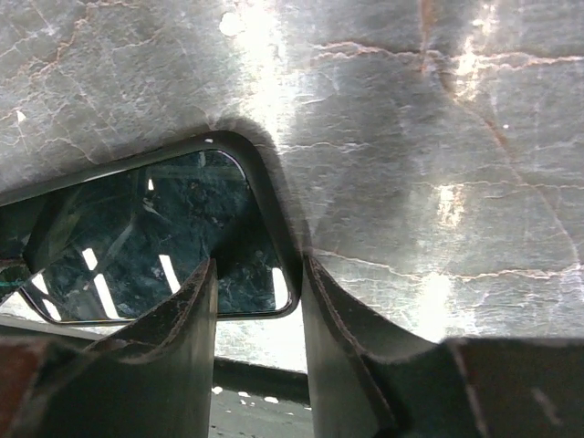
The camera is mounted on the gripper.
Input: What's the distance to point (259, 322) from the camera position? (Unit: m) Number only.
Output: 0.177
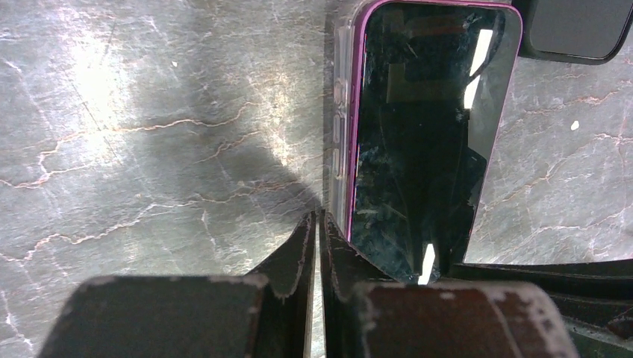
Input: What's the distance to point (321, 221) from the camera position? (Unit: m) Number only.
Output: 0.130
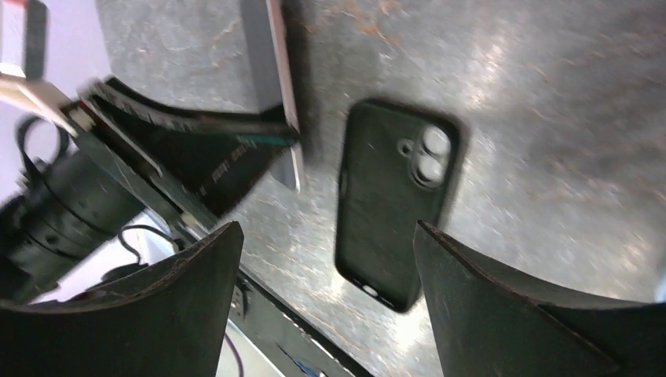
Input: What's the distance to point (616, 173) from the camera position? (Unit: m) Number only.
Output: 0.148
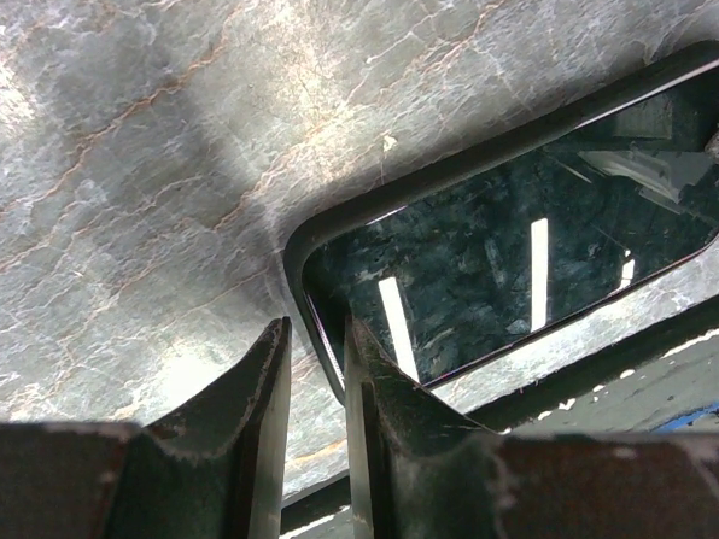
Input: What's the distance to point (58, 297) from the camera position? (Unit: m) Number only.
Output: 0.124
